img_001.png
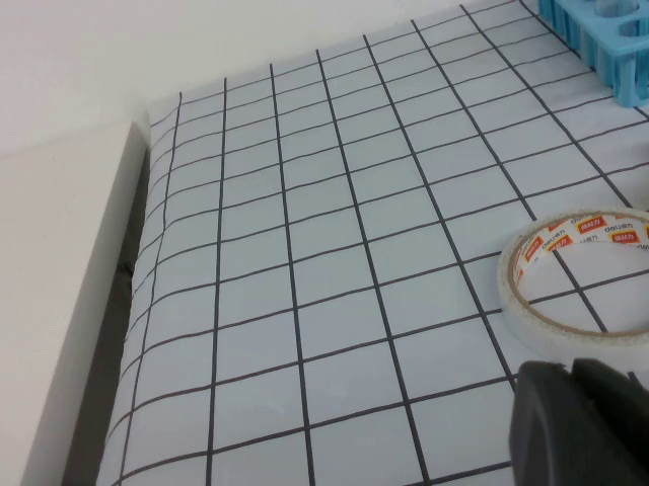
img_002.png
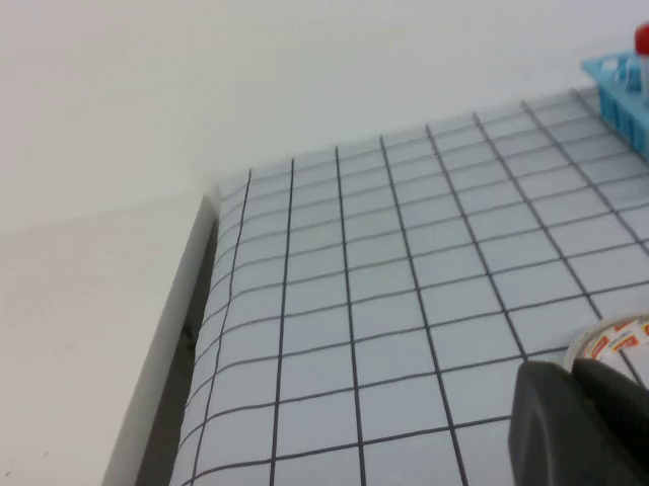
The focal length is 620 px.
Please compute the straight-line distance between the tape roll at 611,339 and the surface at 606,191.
6.3 inches
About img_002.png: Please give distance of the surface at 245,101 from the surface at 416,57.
6.4 inches
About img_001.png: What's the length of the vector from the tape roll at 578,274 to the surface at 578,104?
6.2 inches
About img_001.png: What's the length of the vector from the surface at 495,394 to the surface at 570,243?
4.0 inches
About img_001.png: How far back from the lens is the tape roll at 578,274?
11.9 inches
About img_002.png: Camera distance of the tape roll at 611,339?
12.5 inches
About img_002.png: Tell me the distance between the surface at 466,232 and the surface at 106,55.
14.0 inches
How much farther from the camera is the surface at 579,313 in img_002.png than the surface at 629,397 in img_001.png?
9.8 inches
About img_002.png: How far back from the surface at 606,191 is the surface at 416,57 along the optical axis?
4.8 inches
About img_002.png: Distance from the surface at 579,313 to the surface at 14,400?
14.3 inches
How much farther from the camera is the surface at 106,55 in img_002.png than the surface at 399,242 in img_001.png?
8.0 inches
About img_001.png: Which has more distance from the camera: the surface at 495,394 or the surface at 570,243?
the surface at 570,243
